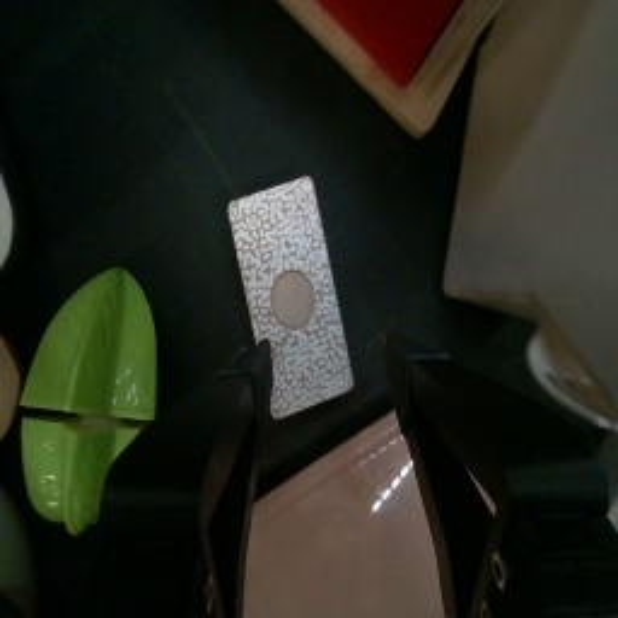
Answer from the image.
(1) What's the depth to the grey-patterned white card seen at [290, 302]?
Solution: 0.154 metres.
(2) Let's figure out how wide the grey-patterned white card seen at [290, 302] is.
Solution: 0.034 metres.
